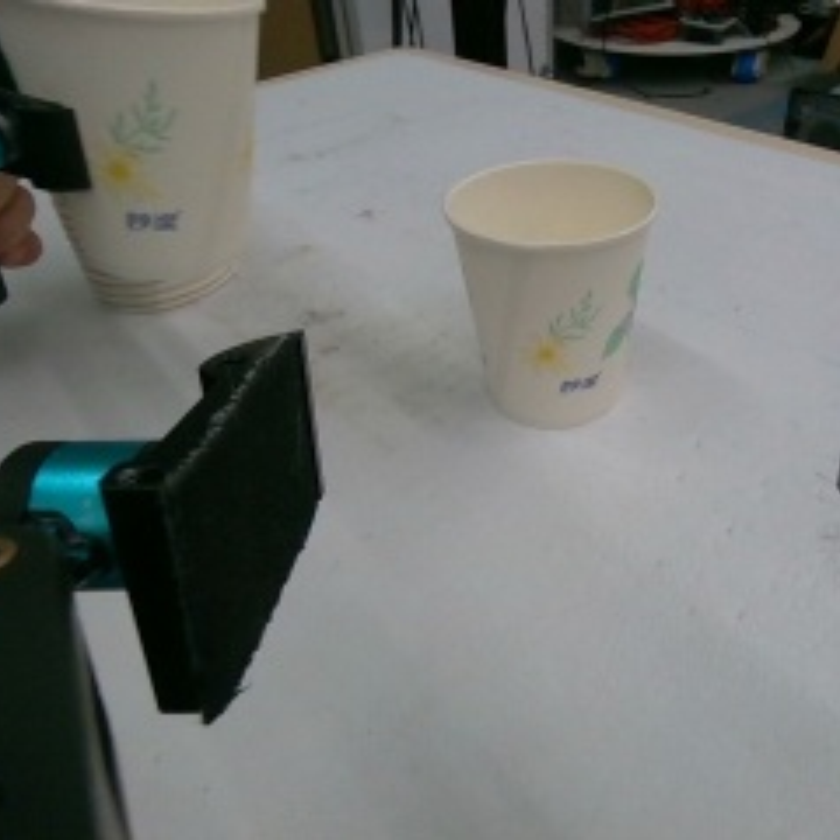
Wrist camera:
### How long would the cup @ (551, 218) be if I held it up to a ruler?
That's around 0.099 m.

### With the gripper opened to 0.02 m, will the cup @ (551, 218) fit between the fingers? Answer yes or no.
no

